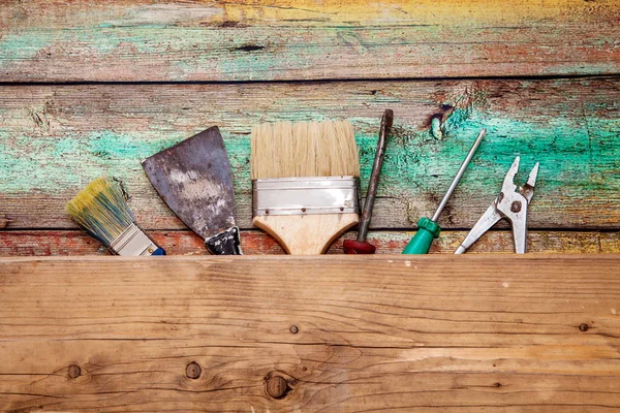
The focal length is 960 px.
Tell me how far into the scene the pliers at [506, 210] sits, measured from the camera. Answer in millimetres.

899 millimetres from the camera.

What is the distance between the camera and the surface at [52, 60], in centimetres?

I'd estimate 95.8 centimetres.

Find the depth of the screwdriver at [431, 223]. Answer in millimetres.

About 874 millimetres.

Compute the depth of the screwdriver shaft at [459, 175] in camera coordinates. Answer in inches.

Looks like 35.5 inches.

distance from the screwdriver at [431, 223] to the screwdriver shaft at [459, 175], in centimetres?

~6.1 centimetres

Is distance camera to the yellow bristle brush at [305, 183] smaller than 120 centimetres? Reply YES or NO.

YES.

